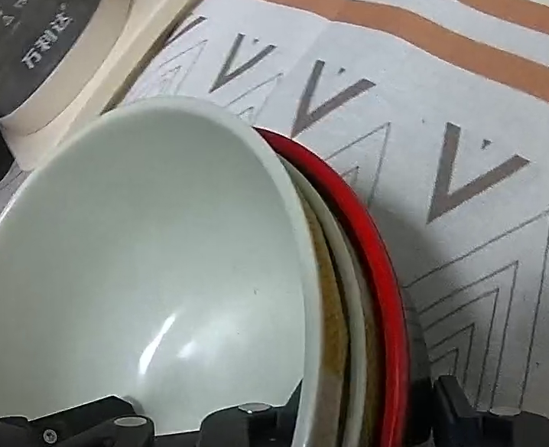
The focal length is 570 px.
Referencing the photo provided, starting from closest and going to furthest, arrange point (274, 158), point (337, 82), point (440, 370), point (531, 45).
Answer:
point (274, 158) → point (440, 370) → point (531, 45) → point (337, 82)

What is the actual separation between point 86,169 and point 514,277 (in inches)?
5.87

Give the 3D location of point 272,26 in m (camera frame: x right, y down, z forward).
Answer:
(-0.004, -0.116, 0.324)

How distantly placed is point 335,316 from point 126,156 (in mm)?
92

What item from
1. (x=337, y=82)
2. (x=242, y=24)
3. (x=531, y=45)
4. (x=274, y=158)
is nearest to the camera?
(x=274, y=158)

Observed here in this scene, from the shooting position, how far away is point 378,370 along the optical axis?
0.11m

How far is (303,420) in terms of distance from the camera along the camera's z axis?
95mm

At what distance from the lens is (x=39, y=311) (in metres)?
0.19

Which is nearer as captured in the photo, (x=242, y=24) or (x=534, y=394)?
(x=534, y=394)

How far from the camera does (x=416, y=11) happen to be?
10.20 inches

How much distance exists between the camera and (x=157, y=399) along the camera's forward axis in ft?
0.62

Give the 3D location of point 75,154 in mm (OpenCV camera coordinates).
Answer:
(-62, -21, 169)

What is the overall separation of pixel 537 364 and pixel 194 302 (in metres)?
0.12

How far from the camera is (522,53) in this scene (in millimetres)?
222

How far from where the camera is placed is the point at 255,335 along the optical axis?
0.18 m

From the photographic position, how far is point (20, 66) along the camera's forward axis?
0.34 m

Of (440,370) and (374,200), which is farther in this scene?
(374,200)

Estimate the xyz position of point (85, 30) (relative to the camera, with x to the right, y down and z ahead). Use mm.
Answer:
(-131, -128, 353)

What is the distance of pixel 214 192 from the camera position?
168 millimetres

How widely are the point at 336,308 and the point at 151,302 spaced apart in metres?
0.10

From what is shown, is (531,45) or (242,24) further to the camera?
(242,24)

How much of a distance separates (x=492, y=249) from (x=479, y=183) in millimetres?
28

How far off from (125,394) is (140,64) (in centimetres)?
25.5
